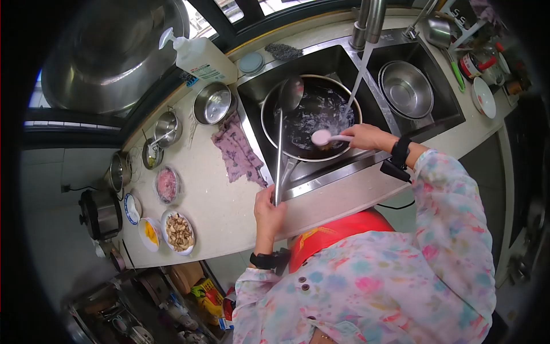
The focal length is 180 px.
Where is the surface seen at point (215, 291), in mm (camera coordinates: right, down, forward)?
(-702, 1084, 1340)

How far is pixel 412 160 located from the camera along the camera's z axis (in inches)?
10.69

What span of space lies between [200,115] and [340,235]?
1.661ft

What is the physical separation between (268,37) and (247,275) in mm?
652

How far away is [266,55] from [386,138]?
42.9cm

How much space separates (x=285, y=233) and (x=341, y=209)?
0.169 meters

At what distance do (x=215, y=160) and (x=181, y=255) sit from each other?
0.407 meters

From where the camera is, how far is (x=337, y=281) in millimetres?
197

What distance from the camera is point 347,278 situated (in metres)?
0.190

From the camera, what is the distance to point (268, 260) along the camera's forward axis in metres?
0.374

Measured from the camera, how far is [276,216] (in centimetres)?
38.9

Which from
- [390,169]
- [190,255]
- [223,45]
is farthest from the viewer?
[190,255]

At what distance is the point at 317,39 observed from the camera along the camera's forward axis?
0.416 metres

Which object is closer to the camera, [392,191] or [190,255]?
[392,191]

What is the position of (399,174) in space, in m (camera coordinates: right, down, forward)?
(0.231, -0.009, 0.314)

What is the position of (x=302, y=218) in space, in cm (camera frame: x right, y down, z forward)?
(3.9, 10.5, 46.4)

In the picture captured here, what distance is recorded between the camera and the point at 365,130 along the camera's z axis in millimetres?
352

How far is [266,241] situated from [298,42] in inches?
22.43

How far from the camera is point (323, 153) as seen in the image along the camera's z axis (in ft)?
1.870

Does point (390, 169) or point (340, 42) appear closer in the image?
point (390, 169)

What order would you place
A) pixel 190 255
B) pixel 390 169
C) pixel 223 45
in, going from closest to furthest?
pixel 390 169 < pixel 223 45 < pixel 190 255

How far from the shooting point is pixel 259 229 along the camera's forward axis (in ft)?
1.252

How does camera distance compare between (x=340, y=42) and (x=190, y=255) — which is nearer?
(x=340, y=42)
